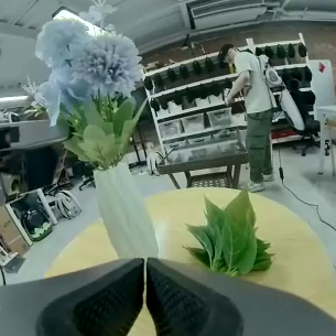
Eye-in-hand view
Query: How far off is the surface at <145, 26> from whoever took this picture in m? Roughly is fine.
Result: 2.7
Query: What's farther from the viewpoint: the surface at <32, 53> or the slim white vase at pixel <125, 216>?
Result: surface at <32, 53>
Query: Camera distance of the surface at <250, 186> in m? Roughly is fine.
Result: 1.8
